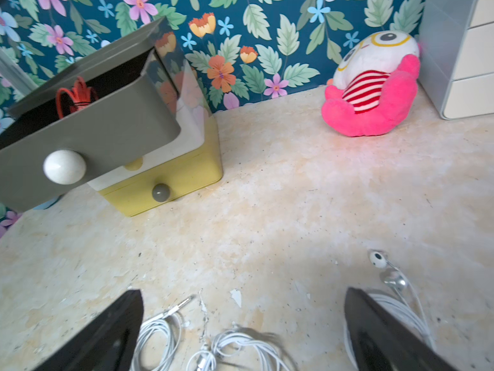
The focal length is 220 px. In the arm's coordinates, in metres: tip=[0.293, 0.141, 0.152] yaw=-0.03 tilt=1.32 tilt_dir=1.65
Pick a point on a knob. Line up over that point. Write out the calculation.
Knob: pixel (64, 166)
Spot straight below the gripper: (299, 366)
Offset right in the picture ≈ -0.148 m
Offset up in the picture ≈ 0.107 m
Picture right, in the arm's axes = (cos(yaw), sin(yaw)) = (cos(-0.03), sin(-0.03)) = (1.000, -0.030)
Picture up, in the arm's axes = (-sin(yaw), cos(yaw)) = (0.030, 1.000)
Move = offset right * picture right + offset up * picture up = -0.148 * (1.000, -0.030) + 0.107 * (0.030, 1.000) = (-0.145, 0.111) m
New position = tip + move = (0.293, 0.141) + (-0.145, 0.111) = (0.148, 0.252) m
Length of the move = sqrt((-0.145)^2 + 0.111^2) = 0.183 m
Lined up before moving (within 0.02 m)? 0.183 >= 0.02, so no
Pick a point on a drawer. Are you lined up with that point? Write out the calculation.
Drawer: pixel (481, 58)
Spot straight below the gripper: (299, 366)
Offset right in the picture ≈ 0.266 m
Offset up in the picture ≈ 0.233 m
Picture right, in the arm's axes = (cos(yaw), sin(yaw)) = (cos(-0.03), sin(-0.03)) = (1.000, -0.030)
Picture up, in the arm's axes = (-sin(yaw), cos(yaw)) = (0.030, 1.000)
Move = offset right * picture right + offset up * picture up = 0.266 * (1.000, -0.030) + 0.233 * (0.030, 1.000) = (0.273, 0.225) m
New position = tip + move = (0.293, 0.141) + (0.273, 0.225) = (0.566, 0.366) m
Length of the move = sqrt(0.273^2 + 0.225^2) = 0.354 m
Lined up (within 0.02 m)? 0.354 >= 0.02, so no
